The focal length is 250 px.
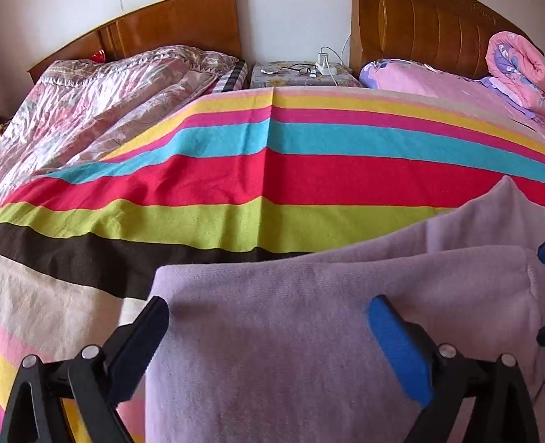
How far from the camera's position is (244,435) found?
0.244 feet

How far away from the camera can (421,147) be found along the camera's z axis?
0.804ft

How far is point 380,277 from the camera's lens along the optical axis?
0.381ft

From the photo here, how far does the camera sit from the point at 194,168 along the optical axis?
0.748ft

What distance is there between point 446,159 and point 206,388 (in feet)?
1.00

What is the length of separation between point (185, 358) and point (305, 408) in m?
0.06

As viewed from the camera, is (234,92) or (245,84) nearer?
(234,92)

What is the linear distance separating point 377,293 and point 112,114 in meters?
0.87

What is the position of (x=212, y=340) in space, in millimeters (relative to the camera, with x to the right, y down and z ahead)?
(-27, 52, 101)

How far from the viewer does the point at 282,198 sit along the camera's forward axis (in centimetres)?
20.0

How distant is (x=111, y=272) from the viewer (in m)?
0.15

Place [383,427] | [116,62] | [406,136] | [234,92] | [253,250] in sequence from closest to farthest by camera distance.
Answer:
[383,427] → [253,250] → [406,136] → [234,92] → [116,62]

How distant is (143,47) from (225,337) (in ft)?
5.10

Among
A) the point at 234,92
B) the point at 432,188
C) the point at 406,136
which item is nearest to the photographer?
the point at 432,188

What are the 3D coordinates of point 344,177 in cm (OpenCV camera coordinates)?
(6.3, -3.9, 21.4)

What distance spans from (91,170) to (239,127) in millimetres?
217

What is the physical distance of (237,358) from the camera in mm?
96

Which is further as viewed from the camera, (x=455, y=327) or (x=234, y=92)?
(x=234, y=92)

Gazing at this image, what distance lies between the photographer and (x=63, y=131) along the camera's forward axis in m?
0.76

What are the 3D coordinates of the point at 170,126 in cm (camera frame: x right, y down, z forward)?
(-14.1, -13.3, 31.5)

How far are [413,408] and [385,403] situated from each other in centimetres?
1.4

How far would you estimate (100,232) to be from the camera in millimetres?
169

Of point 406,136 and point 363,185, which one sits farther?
point 406,136
